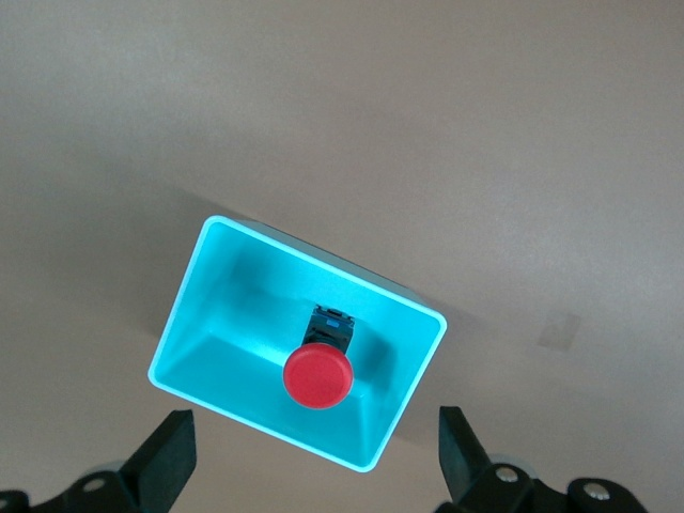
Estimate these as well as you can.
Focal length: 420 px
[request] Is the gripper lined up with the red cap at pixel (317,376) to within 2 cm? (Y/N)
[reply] Y
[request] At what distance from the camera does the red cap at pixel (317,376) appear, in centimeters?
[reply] about 22.7 cm
